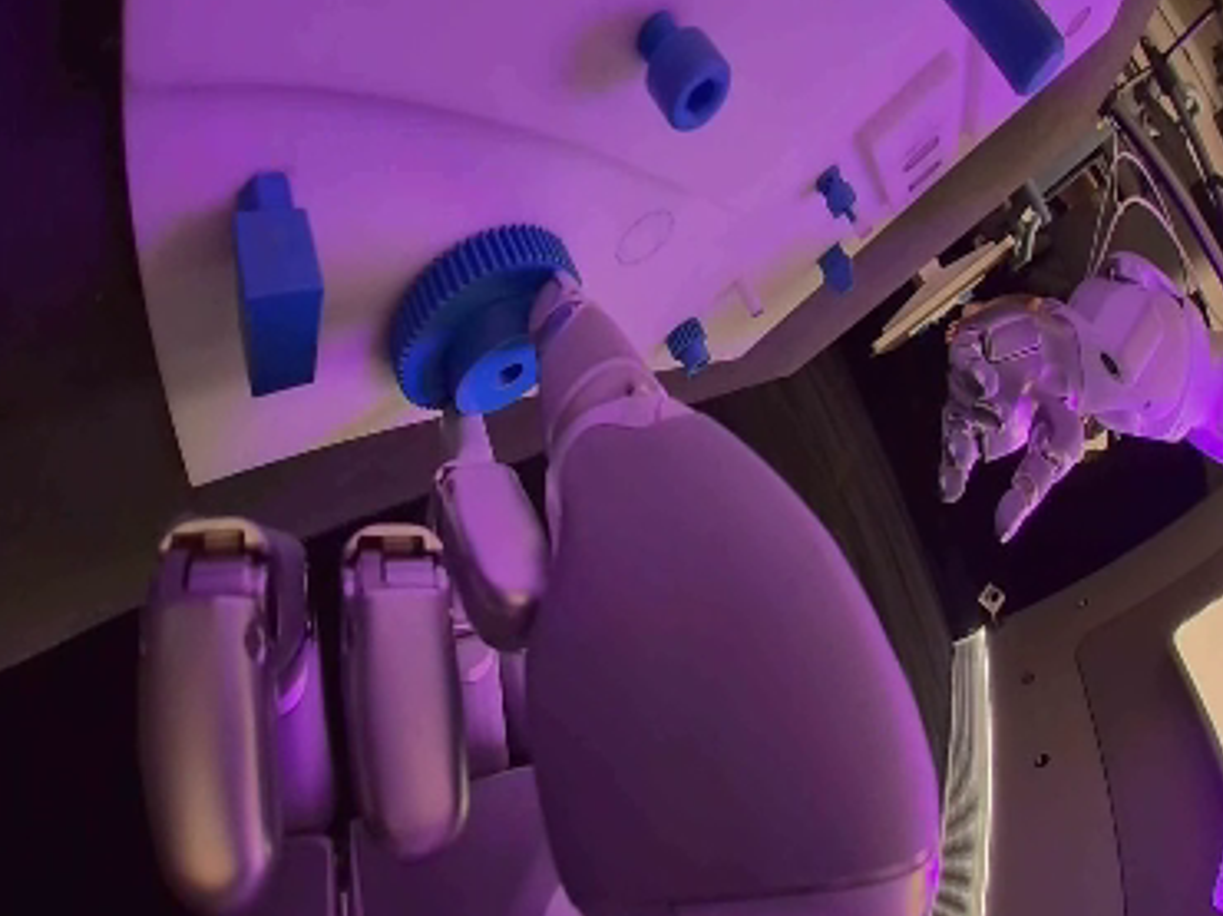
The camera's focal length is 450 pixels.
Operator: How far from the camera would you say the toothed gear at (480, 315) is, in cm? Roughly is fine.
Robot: 11 centimeters
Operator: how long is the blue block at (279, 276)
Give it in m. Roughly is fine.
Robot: 0.03 meters
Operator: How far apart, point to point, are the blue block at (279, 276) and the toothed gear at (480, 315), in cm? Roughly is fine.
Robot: 6 centimeters
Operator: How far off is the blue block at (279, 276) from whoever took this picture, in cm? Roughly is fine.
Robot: 6 centimeters
